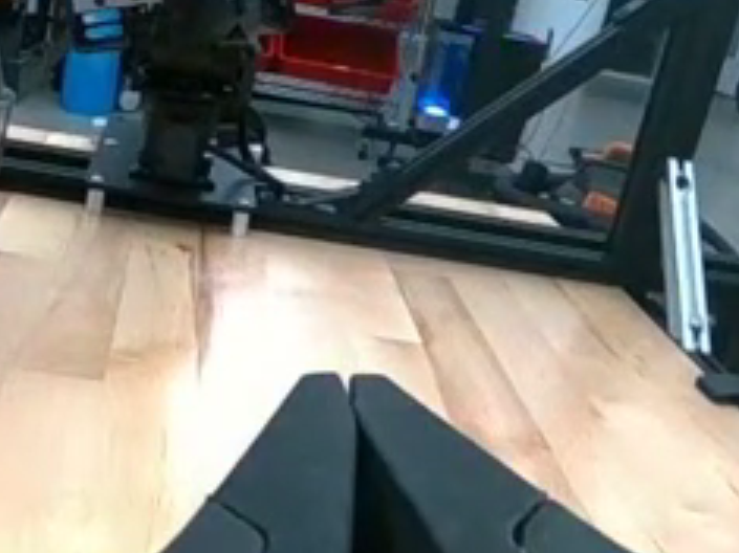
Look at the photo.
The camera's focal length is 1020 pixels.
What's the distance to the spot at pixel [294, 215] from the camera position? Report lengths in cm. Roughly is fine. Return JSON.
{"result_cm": 78}

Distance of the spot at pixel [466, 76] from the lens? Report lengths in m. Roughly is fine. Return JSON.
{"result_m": 4.87}

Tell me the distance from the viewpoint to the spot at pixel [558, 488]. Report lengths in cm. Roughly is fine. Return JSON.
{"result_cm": 52}

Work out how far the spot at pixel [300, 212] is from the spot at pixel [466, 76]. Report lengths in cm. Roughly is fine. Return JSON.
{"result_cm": 421}

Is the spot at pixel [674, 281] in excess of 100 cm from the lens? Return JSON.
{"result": false}

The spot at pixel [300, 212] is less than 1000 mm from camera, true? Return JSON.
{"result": true}

